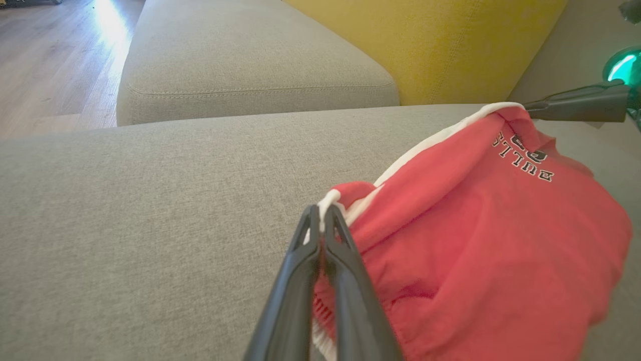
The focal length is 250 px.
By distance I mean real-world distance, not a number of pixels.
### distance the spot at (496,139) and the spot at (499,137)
about 0.8 centimeters

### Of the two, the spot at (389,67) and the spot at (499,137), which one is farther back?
the spot at (389,67)

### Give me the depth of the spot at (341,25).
about 77.4 centimeters

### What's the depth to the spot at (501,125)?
about 21.2 centimeters

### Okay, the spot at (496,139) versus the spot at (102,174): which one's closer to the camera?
the spot at (102,174)

